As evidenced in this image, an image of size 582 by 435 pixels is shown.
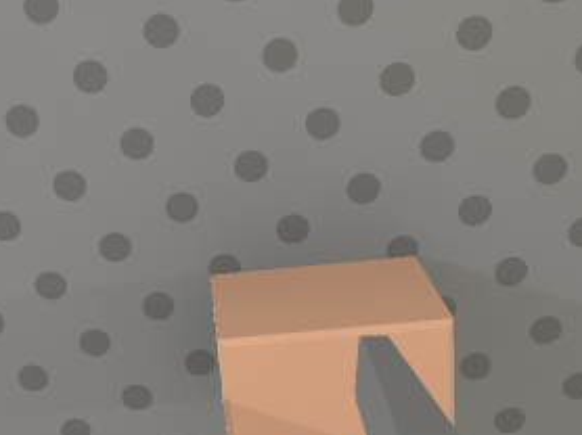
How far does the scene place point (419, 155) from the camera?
165 millimetres

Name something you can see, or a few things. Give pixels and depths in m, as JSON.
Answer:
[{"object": "block", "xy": [315, 354], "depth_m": 0.149}]

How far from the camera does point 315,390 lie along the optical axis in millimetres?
152

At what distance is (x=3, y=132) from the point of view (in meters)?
0.151

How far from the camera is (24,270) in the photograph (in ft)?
0.535

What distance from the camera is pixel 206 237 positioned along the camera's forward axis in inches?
6.52
